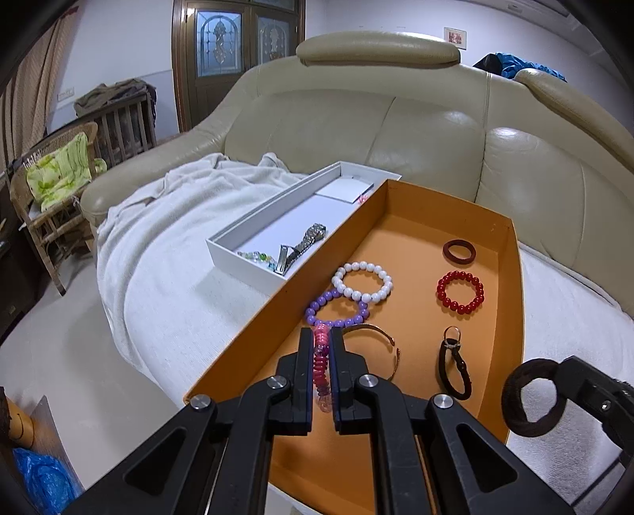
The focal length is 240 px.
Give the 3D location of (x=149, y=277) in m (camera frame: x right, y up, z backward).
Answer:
(-0.244, -0.008, -0.295)

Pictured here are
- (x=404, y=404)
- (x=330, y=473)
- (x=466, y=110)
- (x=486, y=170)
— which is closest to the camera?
(x=404, y=404)

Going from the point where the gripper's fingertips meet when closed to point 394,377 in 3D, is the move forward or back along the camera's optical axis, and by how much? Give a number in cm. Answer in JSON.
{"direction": "forward", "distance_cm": 5.4}

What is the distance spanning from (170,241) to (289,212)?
0.200 meters

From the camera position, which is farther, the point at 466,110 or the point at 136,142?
the point at 136,142

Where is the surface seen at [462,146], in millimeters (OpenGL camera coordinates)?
(308, 267, -398)

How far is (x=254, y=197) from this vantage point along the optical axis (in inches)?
17.04

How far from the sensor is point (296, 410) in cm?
7.0

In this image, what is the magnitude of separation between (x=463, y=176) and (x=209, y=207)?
50.1 cm

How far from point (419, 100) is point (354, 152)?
255 mm

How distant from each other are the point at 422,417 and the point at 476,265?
282 mm

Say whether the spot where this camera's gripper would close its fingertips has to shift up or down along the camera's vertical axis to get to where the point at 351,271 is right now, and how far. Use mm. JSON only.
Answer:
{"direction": "up", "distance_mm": 36}

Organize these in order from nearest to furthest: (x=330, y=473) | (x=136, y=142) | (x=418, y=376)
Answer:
(x=330, y=473) < (x=418, y=376) < (x=136, y=142)

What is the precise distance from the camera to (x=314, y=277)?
23.1cm

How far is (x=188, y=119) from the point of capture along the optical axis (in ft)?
6.686

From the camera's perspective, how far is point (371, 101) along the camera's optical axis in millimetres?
481

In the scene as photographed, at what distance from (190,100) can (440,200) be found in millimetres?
2888

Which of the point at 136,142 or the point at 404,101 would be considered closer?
the point at 404,101

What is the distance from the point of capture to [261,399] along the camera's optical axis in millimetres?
70

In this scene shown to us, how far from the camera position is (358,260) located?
0.292m

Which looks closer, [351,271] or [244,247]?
[351,271]

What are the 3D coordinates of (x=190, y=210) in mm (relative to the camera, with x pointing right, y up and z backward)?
(-233, 114, -397)

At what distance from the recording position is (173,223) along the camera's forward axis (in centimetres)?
37.1

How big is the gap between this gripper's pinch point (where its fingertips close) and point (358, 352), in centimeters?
9.0

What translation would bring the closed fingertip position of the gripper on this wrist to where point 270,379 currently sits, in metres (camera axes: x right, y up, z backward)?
(-0.016, -0.003, 0.051)

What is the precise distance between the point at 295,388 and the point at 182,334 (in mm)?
213

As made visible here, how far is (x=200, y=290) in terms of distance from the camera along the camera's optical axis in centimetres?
27.1
